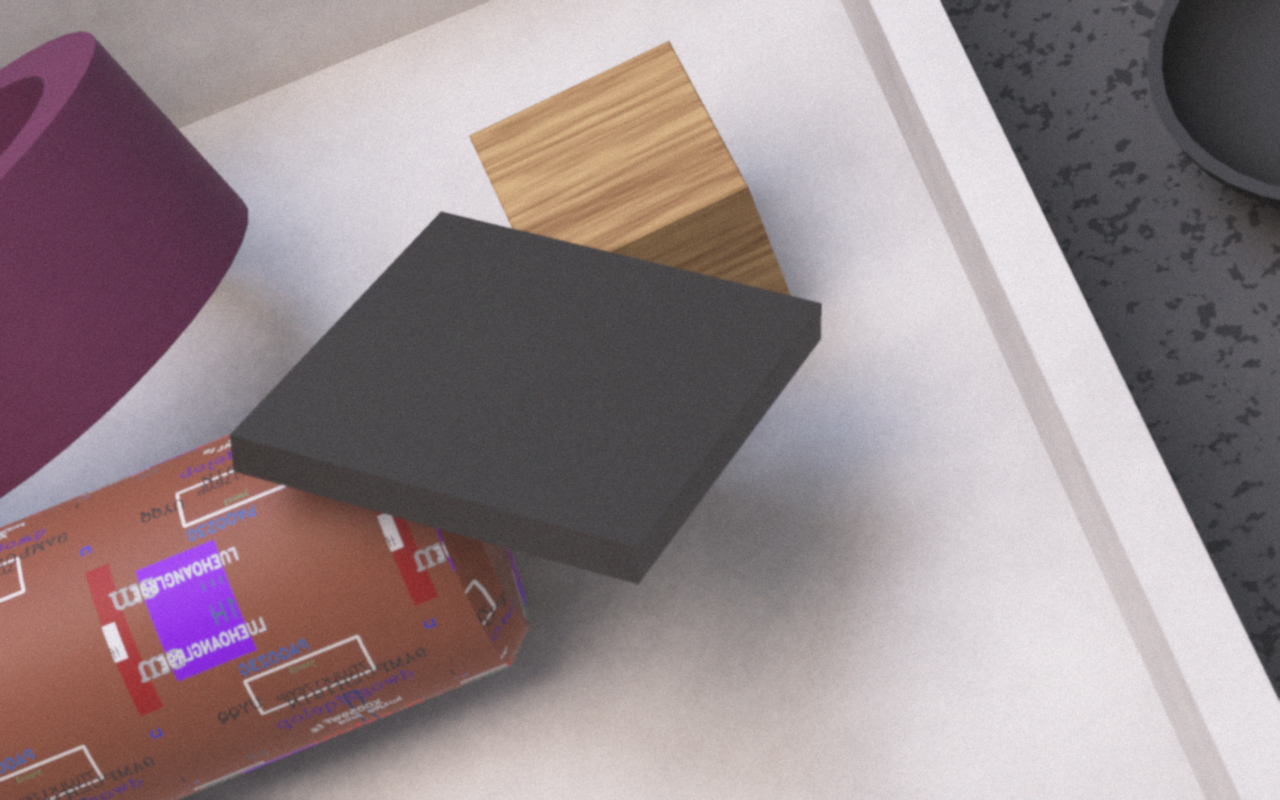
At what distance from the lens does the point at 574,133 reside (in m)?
0.717

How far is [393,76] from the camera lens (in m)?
0.806

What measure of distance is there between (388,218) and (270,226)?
28 millimetres

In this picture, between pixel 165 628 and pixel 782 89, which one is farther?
pixel 782 89

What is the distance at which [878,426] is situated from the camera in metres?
0.710

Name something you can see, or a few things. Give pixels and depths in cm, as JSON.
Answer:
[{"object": "tile", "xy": [531, 394], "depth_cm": 65.0}]

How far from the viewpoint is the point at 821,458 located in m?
0.709

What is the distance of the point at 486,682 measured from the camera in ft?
2.295

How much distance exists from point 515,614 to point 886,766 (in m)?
0.076

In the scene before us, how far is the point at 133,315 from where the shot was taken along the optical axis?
0.696 m

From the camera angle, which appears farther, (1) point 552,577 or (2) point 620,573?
(1) point 552,577

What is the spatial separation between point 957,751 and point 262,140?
24.1 cm

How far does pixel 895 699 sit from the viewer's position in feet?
2.202

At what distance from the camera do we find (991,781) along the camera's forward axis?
655mm

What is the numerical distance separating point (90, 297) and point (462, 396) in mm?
88

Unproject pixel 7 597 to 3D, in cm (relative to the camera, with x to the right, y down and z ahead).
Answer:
(-12.0, 3.7, 66.4)

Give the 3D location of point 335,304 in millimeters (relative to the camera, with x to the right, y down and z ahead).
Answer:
(-67, -21, 770)
